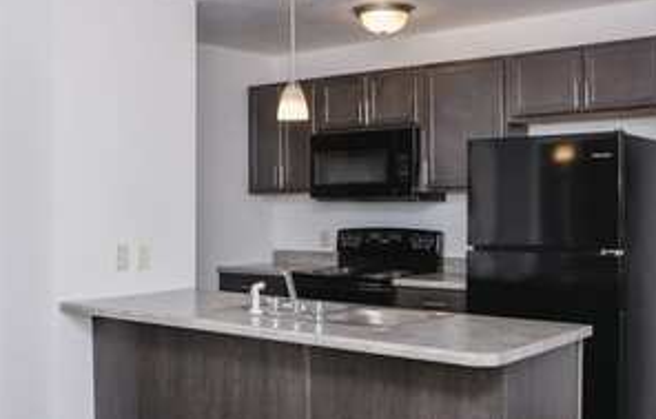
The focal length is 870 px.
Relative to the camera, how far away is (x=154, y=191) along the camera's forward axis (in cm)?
415

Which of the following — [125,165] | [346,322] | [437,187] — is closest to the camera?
[346,322]

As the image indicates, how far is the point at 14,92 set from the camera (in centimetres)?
388

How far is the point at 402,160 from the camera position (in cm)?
514

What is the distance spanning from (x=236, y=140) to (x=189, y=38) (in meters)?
1.55

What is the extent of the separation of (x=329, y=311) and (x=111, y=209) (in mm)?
1155

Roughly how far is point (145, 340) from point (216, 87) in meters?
2.50

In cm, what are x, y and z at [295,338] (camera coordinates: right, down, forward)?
(-11, 42, 288)

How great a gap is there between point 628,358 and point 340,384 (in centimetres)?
165

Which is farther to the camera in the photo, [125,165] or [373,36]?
[373,36]

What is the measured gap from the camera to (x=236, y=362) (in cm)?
326

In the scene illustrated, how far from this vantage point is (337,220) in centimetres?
593

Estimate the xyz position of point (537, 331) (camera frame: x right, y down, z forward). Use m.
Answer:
(0.67, 0.40, 2.95)

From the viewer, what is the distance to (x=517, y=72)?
15.8ft

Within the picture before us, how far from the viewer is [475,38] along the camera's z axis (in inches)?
207

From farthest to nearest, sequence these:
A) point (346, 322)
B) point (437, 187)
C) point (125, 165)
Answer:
point (437, 187) → point (125, 165) → point (346, 322)

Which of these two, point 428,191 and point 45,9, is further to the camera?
point 428,191

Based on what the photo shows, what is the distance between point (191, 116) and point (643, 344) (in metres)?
2.37

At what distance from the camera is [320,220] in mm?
6020

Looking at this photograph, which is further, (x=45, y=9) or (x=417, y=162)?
(x=417, y=162)

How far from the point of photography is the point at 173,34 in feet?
14.0

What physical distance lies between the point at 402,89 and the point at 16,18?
229 centimetres

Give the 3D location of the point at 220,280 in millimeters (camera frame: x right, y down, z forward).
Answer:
(-711, 465, 5678)
